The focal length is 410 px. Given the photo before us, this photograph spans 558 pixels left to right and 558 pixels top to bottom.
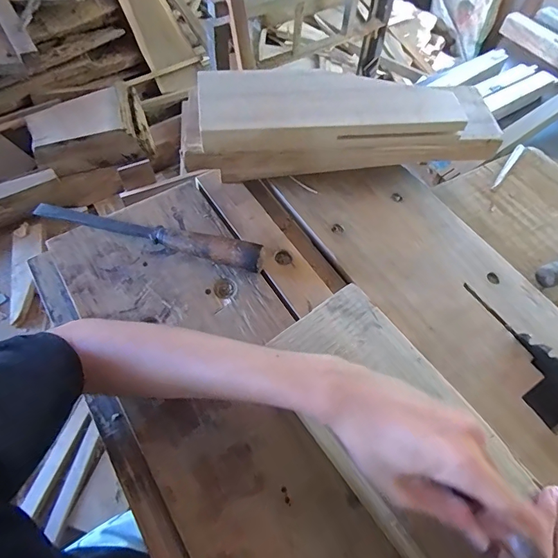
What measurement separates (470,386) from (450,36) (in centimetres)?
233.6

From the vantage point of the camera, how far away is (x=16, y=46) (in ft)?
5.059

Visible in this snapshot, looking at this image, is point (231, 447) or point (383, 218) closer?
point (231, 447)

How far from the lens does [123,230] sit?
0.514 meters

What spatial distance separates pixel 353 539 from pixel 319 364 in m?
0.175

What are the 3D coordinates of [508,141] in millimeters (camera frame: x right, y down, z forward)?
(398, -239, 705)

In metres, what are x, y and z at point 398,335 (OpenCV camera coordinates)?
(0.124, 0.059, 0.420)

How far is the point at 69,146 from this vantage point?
59.52 inches

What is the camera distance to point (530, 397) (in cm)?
43.7

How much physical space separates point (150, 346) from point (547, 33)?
1.096 m

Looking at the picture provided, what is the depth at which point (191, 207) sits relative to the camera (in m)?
0.544

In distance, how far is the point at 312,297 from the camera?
1.570ft

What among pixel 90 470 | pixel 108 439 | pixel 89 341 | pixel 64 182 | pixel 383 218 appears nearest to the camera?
pixel 89 341

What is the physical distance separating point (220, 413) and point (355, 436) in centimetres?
17.3

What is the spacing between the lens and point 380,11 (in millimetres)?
1395

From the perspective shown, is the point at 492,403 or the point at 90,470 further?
the point at 90,470

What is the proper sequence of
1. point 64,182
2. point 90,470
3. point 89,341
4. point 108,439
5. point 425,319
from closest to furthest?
point 89,341 < point 108,439 < point 425,319 < point 90,470 < point 64,182

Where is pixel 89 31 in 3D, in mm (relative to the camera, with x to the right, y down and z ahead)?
(-825, -1073, 1764)

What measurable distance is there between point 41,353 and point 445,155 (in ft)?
1.744

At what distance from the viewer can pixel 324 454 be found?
38.8cm

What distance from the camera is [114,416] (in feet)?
1.380

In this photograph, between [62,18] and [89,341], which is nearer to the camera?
[89,341]

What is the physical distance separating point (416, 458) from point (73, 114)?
1772mm
